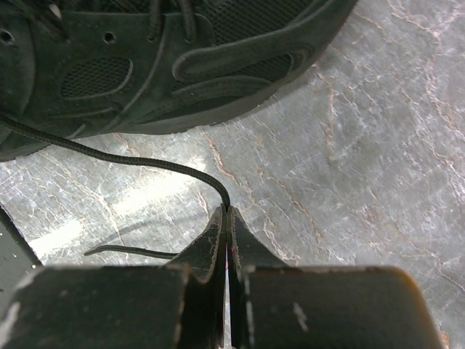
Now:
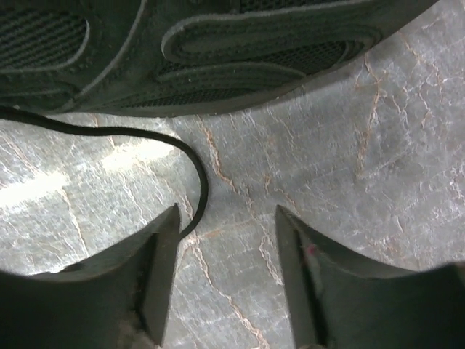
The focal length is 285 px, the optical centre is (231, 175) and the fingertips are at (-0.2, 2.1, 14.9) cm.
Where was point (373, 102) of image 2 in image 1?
[329, 100]
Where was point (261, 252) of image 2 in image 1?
[265, 232]
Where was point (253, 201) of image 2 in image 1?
[253, 190]
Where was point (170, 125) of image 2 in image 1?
[181, 138]
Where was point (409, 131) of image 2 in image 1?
[361, 118]
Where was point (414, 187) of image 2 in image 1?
[376, 161]
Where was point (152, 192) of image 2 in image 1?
[173, 193]
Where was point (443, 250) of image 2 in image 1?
[414, 211]
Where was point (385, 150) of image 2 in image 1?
[347, 134]
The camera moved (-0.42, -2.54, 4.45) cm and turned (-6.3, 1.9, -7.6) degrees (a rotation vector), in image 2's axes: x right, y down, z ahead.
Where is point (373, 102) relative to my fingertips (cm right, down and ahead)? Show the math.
Match in image 1: (329, 100)
Lens distortion: small
With the camera's turn undone = (329, 100) rotated by (6.3, -1.9, 7.6) degrees = (333, 80)
Disparity in x = 333 − 373 = -40 px
Pixels from centre = 333 − 231 = 102 px
Depth = (focal length × move right − pixels from centre × move ahead) / disparity = (285 × (-0.42) − 102 × 4.45) / (-40) = (-119.7 − 453.9) / (-40) = -573.6 / (-40) = 14.3 cm
Right of the camera = (x − centre x) × depth / focal length = (373 − 231) × 14.3 / 285 = 7.1 cm
Down from the camera = (y − centre y) × depth / focal length = (102 − 175) × 14.3 / 285 = -3.7 cm
Offset = (right, down, depth) − fingertips = (7.1, -3.7, 14.3) − (-0.2, 2.1, 14.9) = (7.3, -5.8, -0.6) cm
Between the fingers? no
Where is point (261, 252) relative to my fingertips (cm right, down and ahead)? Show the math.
Match in image 1: (265, 232)
Lens distortion: small
With the camera's turn undone = (265, 232) rotated by (6.3, -1.9, 7.6) degrees = (249, 203)
Disparity in y = 203 − 252 = -49 px
Pixels from centre = 203 − 175 = 28 px
Depth = (focal length × move down − pixels from centre × move ahead) / disparity = (285 × (-2.54) − 28 × 4.45) / (-49) = (-723.9 − 124.6) / (-49) = -848.5 / (-49) = 17.3 cm
Right of the camera = (x − centre x) × depth / focal length = (261 − 231) × 17.3 / 285 = 1.8 cm
Down from the camera = (y − centre y) × depth / focal length = (252 − 175) × 17.3 / 285 = 4.7 cm
Offset = (right, down, depth) − fingertips = (1.8, 4.7, 17.3) − (-0.2, 2.1, 14.9) = (2.0, 2.6, 2.4) cm
Between the fingers? no
